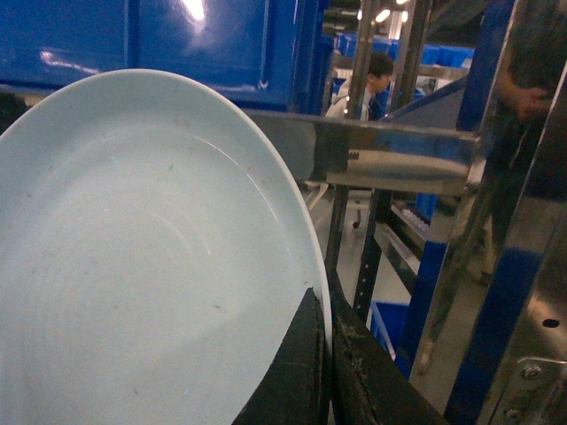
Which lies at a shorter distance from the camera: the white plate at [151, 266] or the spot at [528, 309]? The white plate at [151, 266] sits closer.
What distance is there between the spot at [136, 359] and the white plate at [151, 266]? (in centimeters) Roughly 3.3 cm in a straight line.
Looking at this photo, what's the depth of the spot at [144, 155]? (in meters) I'd say 0.140 m.
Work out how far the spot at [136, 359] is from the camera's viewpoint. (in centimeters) I'd say 12.5 cm.
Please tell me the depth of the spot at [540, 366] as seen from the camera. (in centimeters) Depth: 26.3 cm.
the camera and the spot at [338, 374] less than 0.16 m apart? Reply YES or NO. YES
